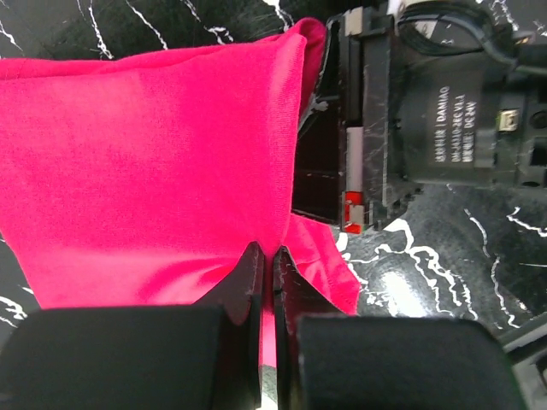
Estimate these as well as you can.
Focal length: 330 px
**Is the camera closer to pixel (341, 144) than to pixel (91, 32)? Write 1 for yes and 0 for no.**
1

**hey which is further back, pixel (487, 118) or pixel (105, 248)**
pixel (105, 248)

**How far away does pixel (167, 189) sit from the point where this was shot?**
about 7.6 in

**How far from the camera would you say pixel (456, 248) is?**
about 10.6 in

**How far is pixel (320, 171) from where the picture was taken?**
about 7.2 in

